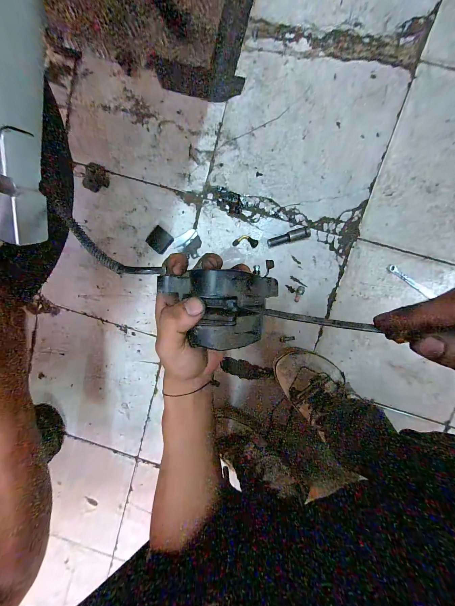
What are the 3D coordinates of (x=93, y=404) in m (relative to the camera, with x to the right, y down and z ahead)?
(-0.324, 0.245, 0.559)

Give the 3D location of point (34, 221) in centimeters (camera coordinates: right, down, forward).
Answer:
(-19.4, -8.2, 23.2)

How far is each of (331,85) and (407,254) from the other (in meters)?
0.34

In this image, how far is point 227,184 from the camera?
17.67 inches

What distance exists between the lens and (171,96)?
17.14 inches

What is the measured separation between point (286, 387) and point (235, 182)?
0.41m

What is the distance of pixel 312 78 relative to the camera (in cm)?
41.4

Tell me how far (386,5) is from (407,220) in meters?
0.35

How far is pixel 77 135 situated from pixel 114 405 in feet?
1.92

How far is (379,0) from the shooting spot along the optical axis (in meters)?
0.39

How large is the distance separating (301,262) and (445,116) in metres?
0.35

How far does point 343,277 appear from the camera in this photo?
1.499ft

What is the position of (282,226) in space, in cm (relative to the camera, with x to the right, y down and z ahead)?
(10.9, -15.1, 45.5)

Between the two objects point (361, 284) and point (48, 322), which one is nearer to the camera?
point (361, 284)

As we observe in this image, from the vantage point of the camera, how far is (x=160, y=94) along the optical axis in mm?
437

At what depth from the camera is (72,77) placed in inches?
17.56

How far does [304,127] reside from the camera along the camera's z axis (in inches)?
16.89

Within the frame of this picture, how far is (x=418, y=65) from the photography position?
40.0 cm

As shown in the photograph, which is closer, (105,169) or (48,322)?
(105,169)

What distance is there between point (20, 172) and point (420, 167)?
591 mm
